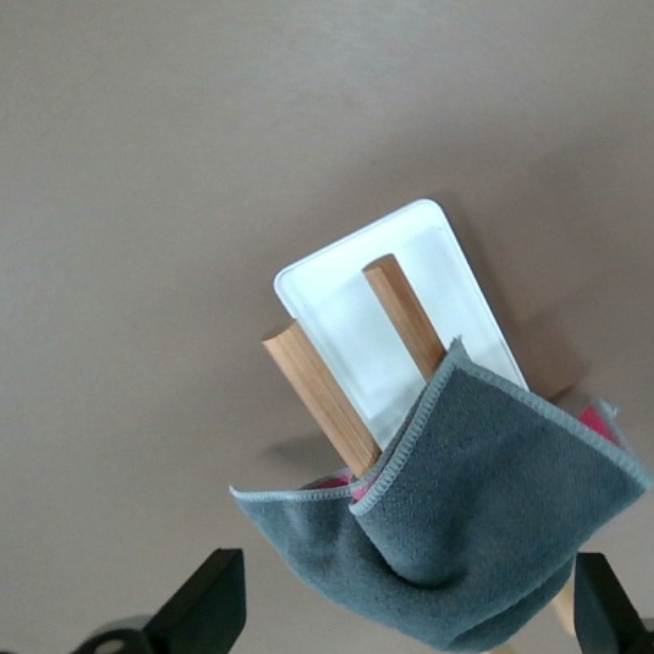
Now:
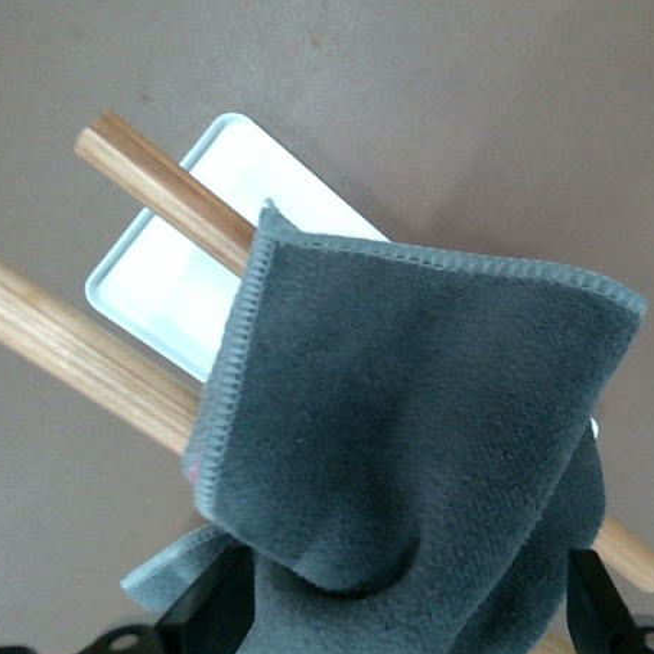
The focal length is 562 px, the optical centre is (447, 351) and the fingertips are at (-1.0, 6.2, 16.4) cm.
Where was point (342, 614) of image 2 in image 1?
[407, 594]
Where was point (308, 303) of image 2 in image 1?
[461, 415]
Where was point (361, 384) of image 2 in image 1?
[469, 469]
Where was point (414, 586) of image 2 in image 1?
[459, 600]
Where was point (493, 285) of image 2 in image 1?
[569, 439]
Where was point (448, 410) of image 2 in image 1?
[513, 506]
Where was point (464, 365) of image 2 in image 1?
[532, 482]
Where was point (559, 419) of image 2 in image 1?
[575, 538]
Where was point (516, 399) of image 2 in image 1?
[556, 519]
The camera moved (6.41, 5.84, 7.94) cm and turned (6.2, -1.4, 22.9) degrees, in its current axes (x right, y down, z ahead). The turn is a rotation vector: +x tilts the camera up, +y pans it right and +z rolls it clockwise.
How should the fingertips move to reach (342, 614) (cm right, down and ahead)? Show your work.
In image 1: (407, 594)
Lens distortion: small
Without the rotation = (407, 594) rotated by (-6.2, 1.4, -22.9) degrees = (534, 662)
Shift in x = 534 − 342 = 192 px
Pixels from centre = 534 − 447 = 87 px
Depth = (focal length × move right − pixels from centre × move ahead) / shift = (562 × 6.41 − 87 × 7.94) / 192 = (3602.42 − 690.78) / 192 = 2911.64 / 192 = 15.2 cm
Right of the camera = (x − centre x) × depth / focal length = (342 − 447) × 15.2 / 562 = -2.8 cm
Down from the camera = (y − centre y) × depth / focal length = (614 − 351) × 15.2 / 562 = 7.1 cm
From the fingertips = (right, down, depth) − fingertips = (-2.8, 7.1, 15.2) − (-1.0, 6.2, 16.4) = (-1.8, 0.9, -1.2) cm
Would the fingertips close on that exact spot? yes
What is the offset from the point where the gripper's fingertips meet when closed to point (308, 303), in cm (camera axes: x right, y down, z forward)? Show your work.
In image 1: (461, 415)
Lens distortion: small
Without the rotation = (461, 415) rotated by (-6.2, 1.4, -22.9) degrees = (511, 463)
Shift in x = 511 − 308 = 203 px
Pixels from centre = 511 − 447 = 64 px
Depth = (focal length × move right − pixels from centre × move ahead) / shift = (562 × 6.41 − 64 × 7.94) / 203 = (3602.42 − 508.16) / 203 = 3094.26 / 203 = 15.2 cm
Right of the camera = (x − centre x) × depth / focal length = (308 − 447) × 15.2 / 562 = -3.8 cm
Down from the camera = (y − centre y) × depth / focal length = (303 − 351) × 15.2 / 562 = -1.3 cm
From the fingertips = (right, down, depth) − fingertips = (-3.8, -1.3, 15.2) − (-1.0, 6.2, 16.4) = (-2.8, -7.5, -1.2) cm
Would the fingertips close on that exact spot? no
